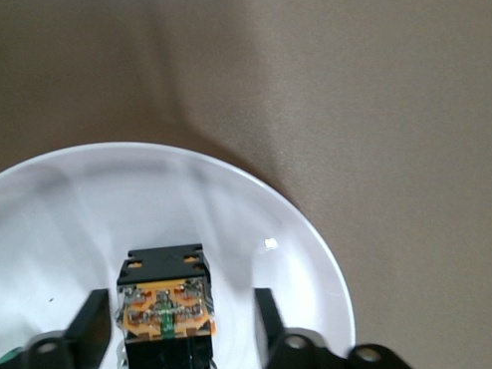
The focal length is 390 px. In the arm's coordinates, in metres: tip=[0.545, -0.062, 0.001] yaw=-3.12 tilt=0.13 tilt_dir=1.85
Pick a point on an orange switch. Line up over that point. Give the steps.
Orange switch: pixel (167, 308)
Spot straight below the gripper: (181, 305)
Error right in the image ≈ -0.004 m
Error up in the image ≈ 0.014 m
Image right, in the arm's axes = (cos(yaw), sin(yaw)) = (cos(-3.12), sin(-3.12)) = (-1.000, -0.022)
Image up, in the arm's axes = (-sin(yaw), cos(yaw)) = (0.022, -1.000)
Move = error right * image right + error up * image up = -0.004 * (-1.000, -0.022) + 0.014 * (0.022, -1.000) = (0.004, -0.014) m
New position = tip + move = (0.545, -0.062) + (0.004, -0.014) = (0.549, -0.076) m
Length of the move = sqrt(0.004^2 + (-0.014)^2) = 0.015 m
Already lined up (within 0.02 m)? 0.015 < 0.02, so yes
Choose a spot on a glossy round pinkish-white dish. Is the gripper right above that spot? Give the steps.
Glossy round pinkish-white dish: pixel (14, 243)
Spot straight below the gripper: (181, 305)
Error right in the image ≈ -0.066 m
Error up in the image ≈ 0.030 m
Image right, in the arm's axes = (cos(yaw), sin(yaw)) = (cos(-3.12), sin(-3.12)) = (-1.000, -0.022)
Image up, in the arm's axes = (-sin(yaw), cos(yaw)) = (0.022, -1.000)
Move = error right * image right + error up * image up = -0.066 * (-1.000, -0.022) + 0.030 * (0.022, -1.000) = (0.067, -0.029) m
New position = tip + move = (0.545, -0.062) + (0.067, -0.029) = (0.612, -0.091) m
Length of the move = sqrt(0.067^2 + (-0.029)^2) = 0.073 m
Lined up (within 0.02 m)? 0.073 >= 0.02, so no
